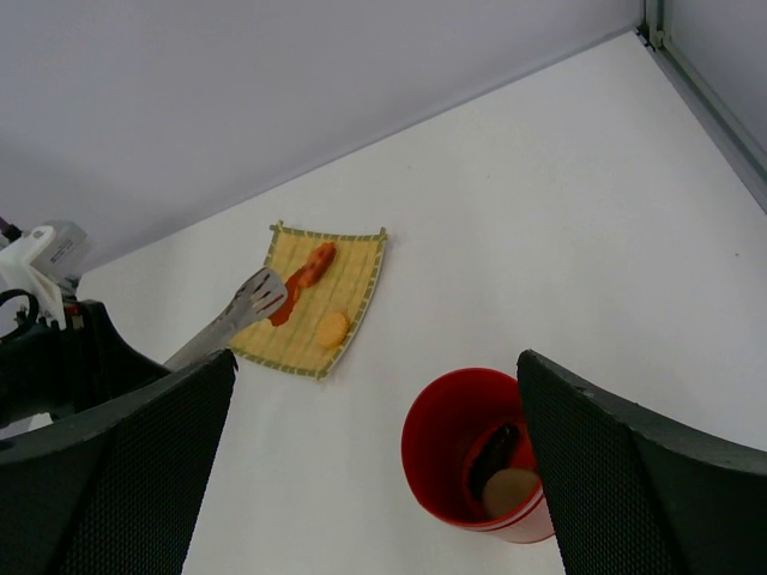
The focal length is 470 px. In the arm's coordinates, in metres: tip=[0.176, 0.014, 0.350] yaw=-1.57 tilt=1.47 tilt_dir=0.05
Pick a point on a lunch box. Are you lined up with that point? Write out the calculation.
Lunch box: at (434, 449)
Going straight down, the gripper lands at: (547, 511)
Offset right in the picture ~ -0.068 m
Offset up in the picture ~ 0.038 m
Picture right, in the arm's axes = (cos(yaw), sin(yaw)) = (cos(-1.57), sin(-1.57)) = (0.001, -1.000)
Picture up, in the arm's axes = (-sin(yaw), cos(yaw)) = (1.000, 0.001)
Move = offset right * picture right + offset up * picture up = -0.068 * (0.001, -1.000) + 0.038 * (1.000, 0.001) = (0.038, 0.068) m
New position = tip + move = (0.176, 0.014) + (0.038, 0.068) = (0.214, 0.082) m
Length of the move = sqrt(0.038**2 + 0.068**2) = 0.078 m
Lined up (within 0.02 m)? 0.078 >= 0.02, so no
